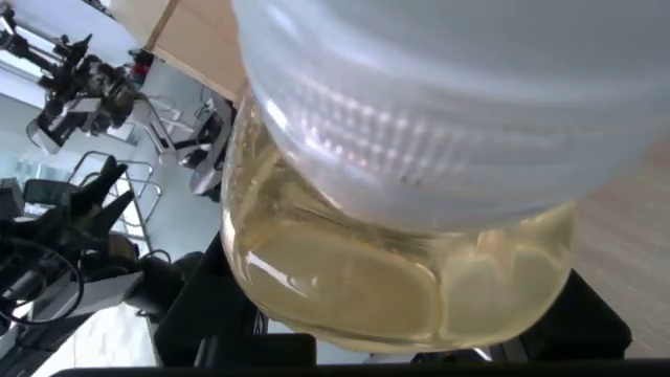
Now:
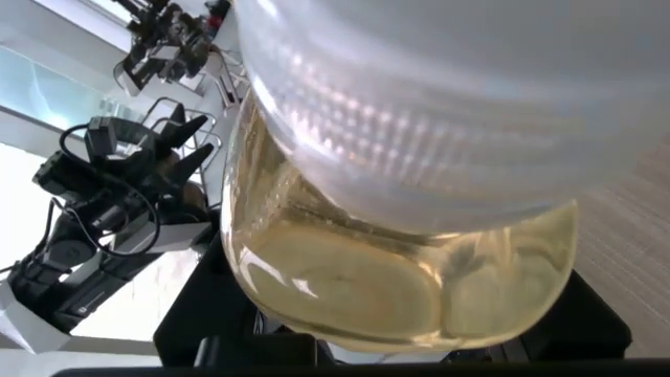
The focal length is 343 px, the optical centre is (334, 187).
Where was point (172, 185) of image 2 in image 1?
[92, 239]
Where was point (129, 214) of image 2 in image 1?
[46, 277]
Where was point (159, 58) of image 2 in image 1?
[79, 111]
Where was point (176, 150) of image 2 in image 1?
[96, 202]
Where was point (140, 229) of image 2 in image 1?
[62, 292]
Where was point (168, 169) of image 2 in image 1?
[86, 223]
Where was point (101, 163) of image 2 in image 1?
[6, 228]
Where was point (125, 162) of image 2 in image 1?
[35, 223]
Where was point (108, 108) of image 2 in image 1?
[26, 170]
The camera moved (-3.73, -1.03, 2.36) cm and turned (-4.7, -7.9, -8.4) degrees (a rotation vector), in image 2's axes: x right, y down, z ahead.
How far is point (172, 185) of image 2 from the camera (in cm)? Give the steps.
Match in image 1: (92, 239)
Lens distortion: small
Corrected for the turn = (92, 239) rotated by (4.7, 7.9, 8.4) degrees = (155, 178)
Disparity in x = 155 - 172 = -17 px
Pixels from centre = 155 - 334 = -179 px
Depth = (focal length × move right - pixels from centre × move ahead) / disparity = (343 × (-3.73) - (-179) × 2.36) / (-17) = (-1279.39 - (-422.44)) / (-17) = -856.95 / (-17) = 50.4 cm
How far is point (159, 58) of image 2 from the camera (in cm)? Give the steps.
Match in image 1: (79, 111)
Lens distortion: small
Corrected for the turn = (79, 111) rotated by (4.7, 7.9, 8.4) degrees = (155, 57)
Disparity in x = 155 - 159 = -4 px, too small to triangulate
Depth ≈ 178.5 cm
